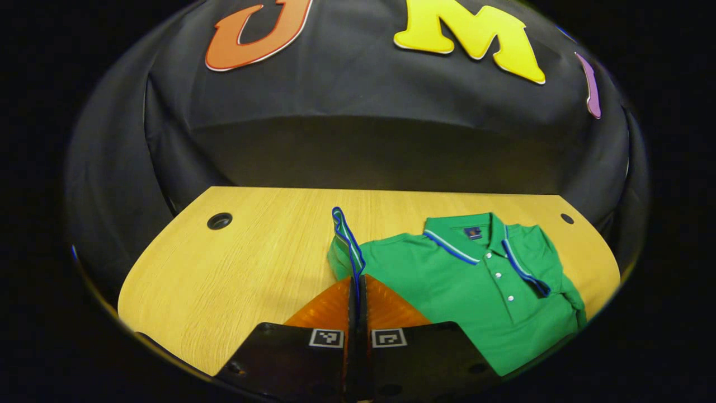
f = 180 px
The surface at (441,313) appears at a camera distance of 0.17 m.
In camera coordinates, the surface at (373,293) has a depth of 0.11 m.
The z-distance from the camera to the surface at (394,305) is 0.09 m.
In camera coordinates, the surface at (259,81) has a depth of 0.20 m.
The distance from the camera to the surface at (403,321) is 0.07 m.
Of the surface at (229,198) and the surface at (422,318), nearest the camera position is the surface at (422,318).
